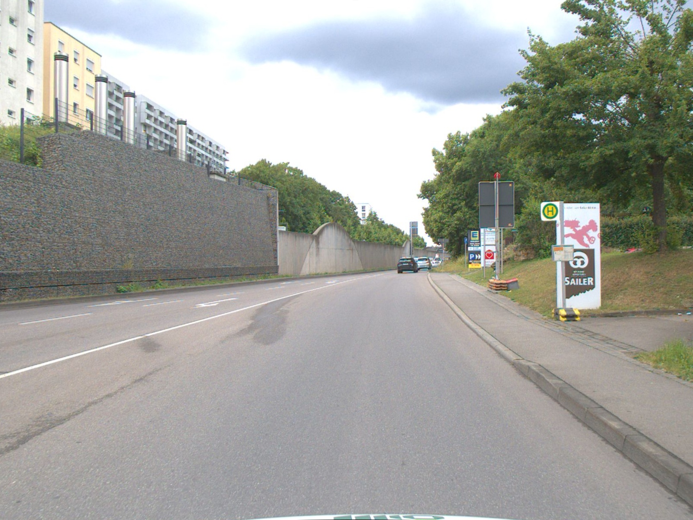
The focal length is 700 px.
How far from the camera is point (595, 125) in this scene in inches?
704

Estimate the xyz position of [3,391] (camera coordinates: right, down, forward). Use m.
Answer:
(-3.78, 1.38, 7.75)

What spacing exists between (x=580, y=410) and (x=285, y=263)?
4469 centimetres

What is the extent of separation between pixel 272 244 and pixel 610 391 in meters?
42.9

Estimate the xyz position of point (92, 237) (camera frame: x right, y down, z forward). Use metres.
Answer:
(-9.83, -0.84, 27.07)

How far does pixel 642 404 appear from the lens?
21.3 feet

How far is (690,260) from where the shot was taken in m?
17.4

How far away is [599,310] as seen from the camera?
16.0 metres

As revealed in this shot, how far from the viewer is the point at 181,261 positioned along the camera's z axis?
34.7 metres

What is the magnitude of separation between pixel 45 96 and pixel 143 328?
208ft

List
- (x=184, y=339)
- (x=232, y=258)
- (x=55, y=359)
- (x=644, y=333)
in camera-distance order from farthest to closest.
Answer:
(x=232, y=258), (x=184, y=339), (x=644, y=333), (x=55, y=359)

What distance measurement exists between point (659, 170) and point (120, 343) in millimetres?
14677

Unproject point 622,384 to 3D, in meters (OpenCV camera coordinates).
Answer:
(2.94, 1.26, 7.43)

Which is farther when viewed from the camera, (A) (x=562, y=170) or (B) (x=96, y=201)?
(B) (x=96, y=201)

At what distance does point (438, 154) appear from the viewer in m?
71.9

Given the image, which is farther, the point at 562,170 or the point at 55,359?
the point at 562,170

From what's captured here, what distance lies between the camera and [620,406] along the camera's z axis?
21.3 ft

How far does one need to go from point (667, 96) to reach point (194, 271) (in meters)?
24.2

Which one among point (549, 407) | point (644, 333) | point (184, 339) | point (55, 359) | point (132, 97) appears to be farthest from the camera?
point (132, 97)

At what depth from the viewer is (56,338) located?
12.6 metres

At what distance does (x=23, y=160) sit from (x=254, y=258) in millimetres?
20954

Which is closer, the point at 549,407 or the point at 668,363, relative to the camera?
the point at 549,407

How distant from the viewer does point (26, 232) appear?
2310cm
